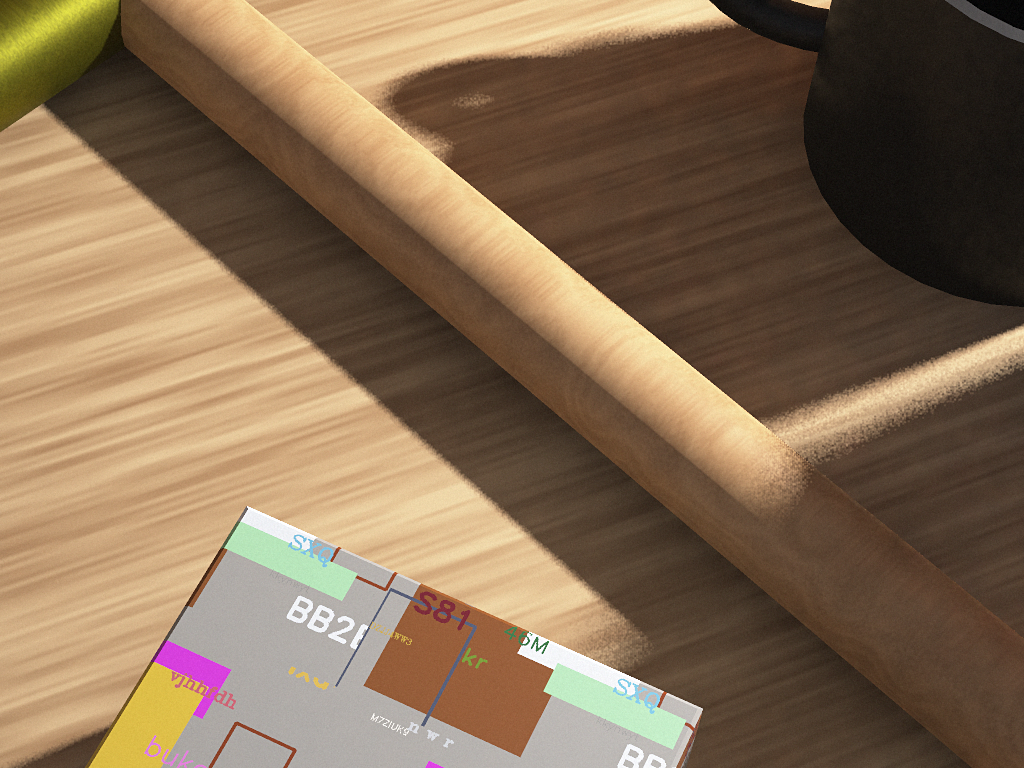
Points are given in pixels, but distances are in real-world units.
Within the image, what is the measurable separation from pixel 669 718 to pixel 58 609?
0.136 meters

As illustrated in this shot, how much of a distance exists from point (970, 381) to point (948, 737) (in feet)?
0.297

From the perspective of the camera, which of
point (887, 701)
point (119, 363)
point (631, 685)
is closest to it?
point (631, 685)

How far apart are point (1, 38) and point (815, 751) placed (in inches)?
8.92

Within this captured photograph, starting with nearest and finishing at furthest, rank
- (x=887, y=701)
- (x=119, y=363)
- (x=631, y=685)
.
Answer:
(x=631, y=685)
(x=887, y=701)
(x=119, y=363)

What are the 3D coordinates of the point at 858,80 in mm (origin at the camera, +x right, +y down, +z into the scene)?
(72, -63, 481)

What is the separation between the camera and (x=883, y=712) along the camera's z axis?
0.449m

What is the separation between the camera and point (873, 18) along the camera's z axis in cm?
46.6

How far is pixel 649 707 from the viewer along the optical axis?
1.244 ft

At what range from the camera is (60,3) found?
0.502 meters

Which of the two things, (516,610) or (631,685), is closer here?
(631,685)

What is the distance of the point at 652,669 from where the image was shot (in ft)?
1.482

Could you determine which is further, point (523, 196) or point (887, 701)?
point (523, 196)

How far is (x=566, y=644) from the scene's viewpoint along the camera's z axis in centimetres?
45.4

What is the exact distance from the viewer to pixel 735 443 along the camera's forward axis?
1.478ft

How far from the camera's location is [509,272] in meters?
0.470

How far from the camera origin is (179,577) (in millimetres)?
457

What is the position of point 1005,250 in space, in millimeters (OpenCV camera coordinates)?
(103, -28, 487)

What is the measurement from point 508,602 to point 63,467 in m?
0.094

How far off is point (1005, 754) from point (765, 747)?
0.151 ft

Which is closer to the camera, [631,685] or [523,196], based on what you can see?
[631,685]

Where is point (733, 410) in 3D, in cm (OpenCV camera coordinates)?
(4.4, 0.5, 45.7)

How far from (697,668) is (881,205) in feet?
0.366
